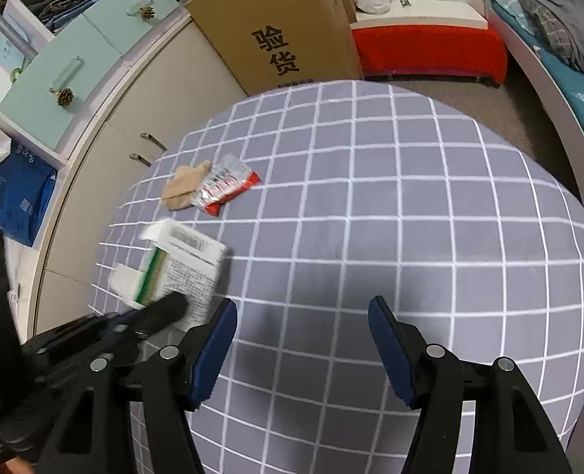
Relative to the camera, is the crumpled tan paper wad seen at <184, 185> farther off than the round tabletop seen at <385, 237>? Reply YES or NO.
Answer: YES
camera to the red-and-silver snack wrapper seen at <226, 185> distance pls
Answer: Around 23.0 cm.
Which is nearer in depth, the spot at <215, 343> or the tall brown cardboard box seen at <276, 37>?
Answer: The spot at <215, 343>, it seems.
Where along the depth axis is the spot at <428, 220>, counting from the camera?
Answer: Approximately 16.1 cm.
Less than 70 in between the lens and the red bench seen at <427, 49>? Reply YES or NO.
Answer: YES
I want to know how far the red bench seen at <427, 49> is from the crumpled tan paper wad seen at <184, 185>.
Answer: Straight line: 123.5 cm.
